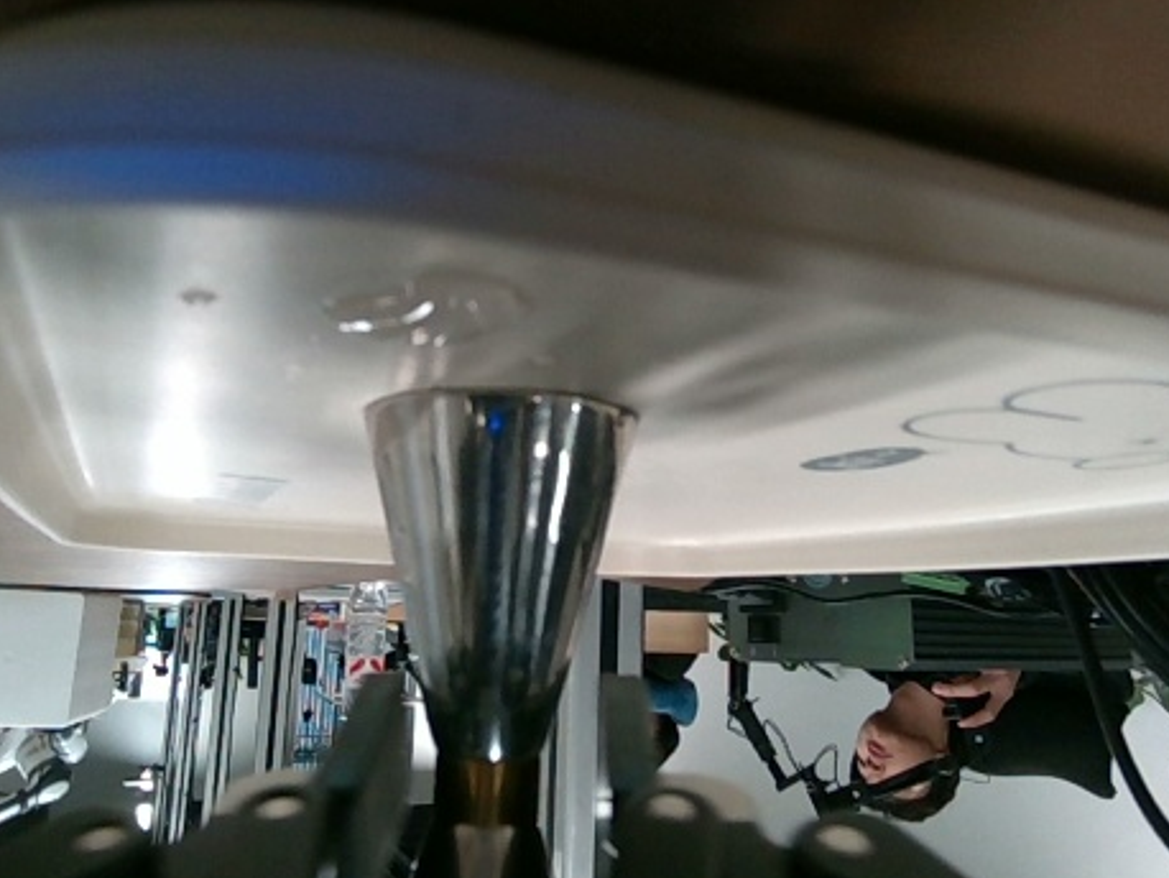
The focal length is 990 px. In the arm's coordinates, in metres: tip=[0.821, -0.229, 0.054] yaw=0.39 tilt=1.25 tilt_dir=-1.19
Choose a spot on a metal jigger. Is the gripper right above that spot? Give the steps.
Metal jigger: at (496, 481)
Where the gripper would land: (504, 454)
Offset right in the image ≈ 0.002 m
Offset up in the image ≈ 0.047 m (measured in the arm's xy plane; from this camera angle, the point appears below the landing spot)
Image right, in the arm's axes = (cos(yaw), sin(yaw)) = (cos(0.39), sin(0.39)) = (0.925, 0.380)
Image up, in the arm's axes = (-sin(yaw), cos(yaw)) = (-0.380, 0.925)
Move = offset right × image right + offset up × image up = 0.002 × (0.925, 0.380) + 0.047 × (-0.380, 0.925) = (-0.016, 0.044) m
New position = tip + move = (0.821, -0.229) + (-0.016, 0.044) = (0.805, -0.185) m
Distance to move = √((-0.016)² + 0.044²) = 0.047 m
Lined up (within 0.02 m)? 0.047 ≥ 0.02, so no
